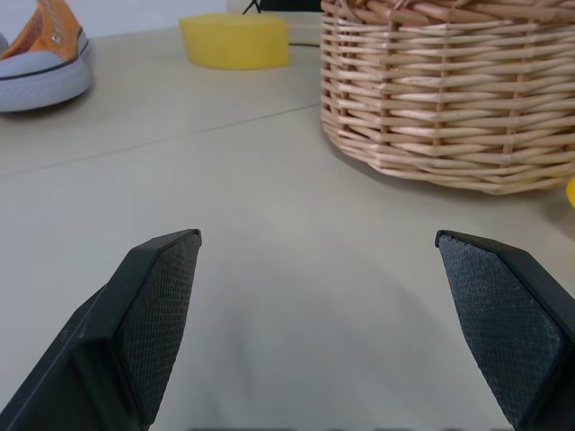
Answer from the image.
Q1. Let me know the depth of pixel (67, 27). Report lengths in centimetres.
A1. 40.3 cm

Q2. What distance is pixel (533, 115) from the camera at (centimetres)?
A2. 17.2 cm

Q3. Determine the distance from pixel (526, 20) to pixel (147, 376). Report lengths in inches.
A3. 7.6 in

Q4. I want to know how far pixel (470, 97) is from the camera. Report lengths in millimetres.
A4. 173 mm

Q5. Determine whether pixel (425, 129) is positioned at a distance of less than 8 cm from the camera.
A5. no

